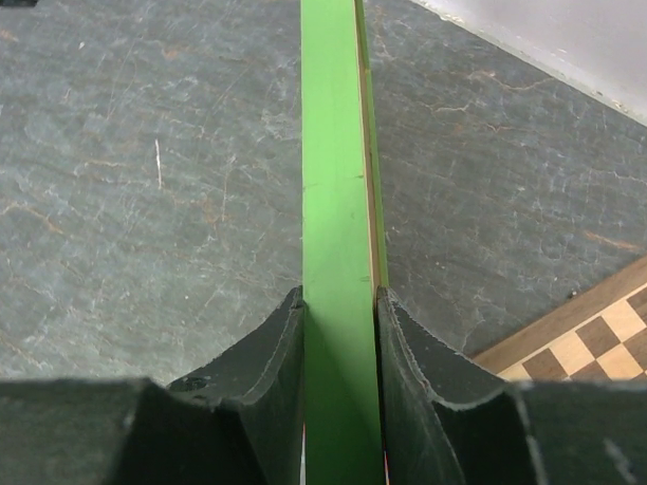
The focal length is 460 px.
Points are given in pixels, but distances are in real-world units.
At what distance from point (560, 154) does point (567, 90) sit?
3.70 inches

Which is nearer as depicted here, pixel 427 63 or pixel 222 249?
pixel 222 249

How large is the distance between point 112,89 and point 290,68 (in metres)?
0.23

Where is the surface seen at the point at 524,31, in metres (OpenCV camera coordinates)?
(0.253, -0.265, 0.557)

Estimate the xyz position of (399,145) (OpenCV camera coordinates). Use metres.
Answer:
(0.089, -0.114, 0.531)

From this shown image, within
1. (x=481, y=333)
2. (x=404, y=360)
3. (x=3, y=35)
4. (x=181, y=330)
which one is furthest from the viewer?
(x=3, y=35)

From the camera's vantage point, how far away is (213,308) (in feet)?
1.57

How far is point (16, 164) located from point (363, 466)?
24.05 inches

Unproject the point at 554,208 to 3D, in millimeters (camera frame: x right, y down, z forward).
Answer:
(253, -37, 485)

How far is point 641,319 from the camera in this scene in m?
0.41

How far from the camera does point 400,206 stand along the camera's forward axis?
0.50 meters

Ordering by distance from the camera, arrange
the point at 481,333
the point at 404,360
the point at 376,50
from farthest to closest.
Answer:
the point at 376,50, the point at 481,333, the point at 404,360

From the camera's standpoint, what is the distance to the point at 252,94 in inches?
22.72

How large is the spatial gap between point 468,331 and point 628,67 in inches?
14.18

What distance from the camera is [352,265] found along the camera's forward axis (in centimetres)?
13.3

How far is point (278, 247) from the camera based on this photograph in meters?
0.50

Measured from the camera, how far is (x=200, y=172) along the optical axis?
0.54 meters

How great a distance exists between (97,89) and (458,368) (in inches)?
25.46

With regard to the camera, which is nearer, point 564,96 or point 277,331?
point 277,331

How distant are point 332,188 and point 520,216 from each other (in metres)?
0.41

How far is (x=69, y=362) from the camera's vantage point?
1.547ft

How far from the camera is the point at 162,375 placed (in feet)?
1.50

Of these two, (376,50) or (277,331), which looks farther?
(376,50)
